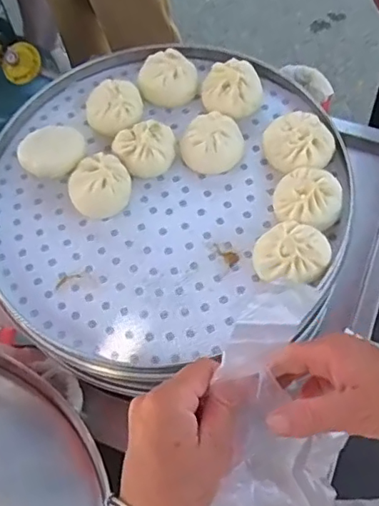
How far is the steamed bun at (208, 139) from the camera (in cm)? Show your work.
Endpoints: (178, 143), (245, 143)
Real size ≈ 8.7 cm
Size in pixels = 245 − 178 = 67 px
Focal length ≈ 540 px
Depth = focal length × real size ÷ size in pixels = 540 × 8.7 ÷ 67 = 70.1 cm
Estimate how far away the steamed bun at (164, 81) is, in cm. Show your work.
Endpoints: (137, 79), (198, 79)
Real size ≈ 8.5 cm
Size in pixels = 198 − 137 = 61 px
Depth = focal length × real size ÷ size in pixels = 540 × 8.5 ÷ 61 = 75.2 cm
